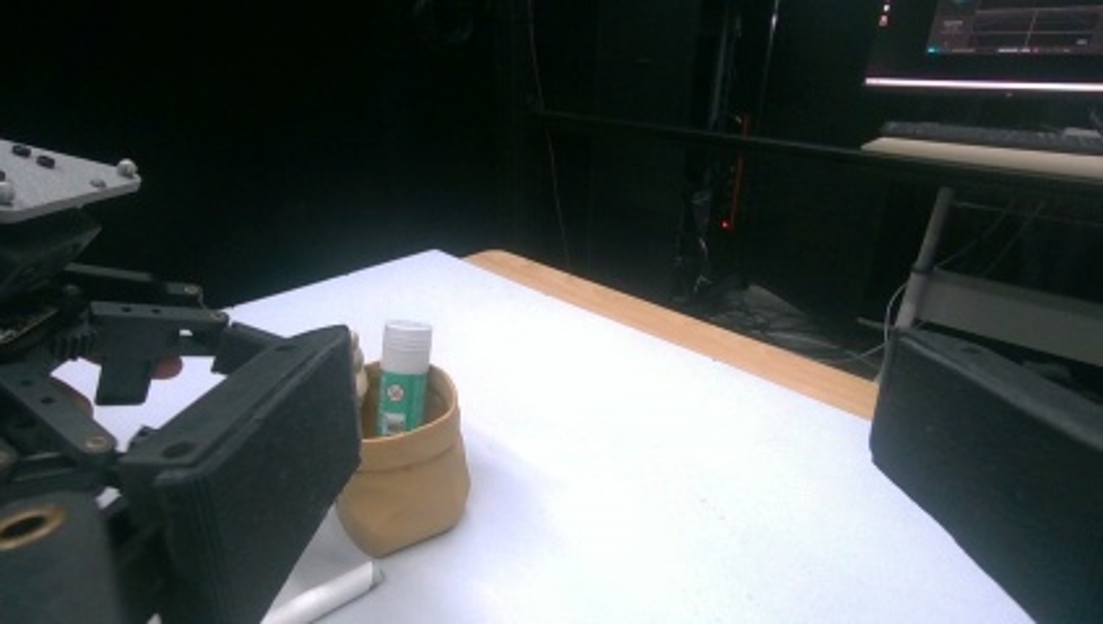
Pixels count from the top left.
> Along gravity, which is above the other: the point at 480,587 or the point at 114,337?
the point at 114,337
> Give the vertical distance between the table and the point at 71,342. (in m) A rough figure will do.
0.14 m
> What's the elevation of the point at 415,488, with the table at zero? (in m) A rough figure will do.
0.04 m
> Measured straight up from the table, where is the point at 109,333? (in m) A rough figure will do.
0.14 m
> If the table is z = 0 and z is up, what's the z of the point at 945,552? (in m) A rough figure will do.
0.00 m
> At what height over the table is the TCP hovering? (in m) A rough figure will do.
0.19 m
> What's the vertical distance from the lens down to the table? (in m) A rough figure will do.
0.24 m
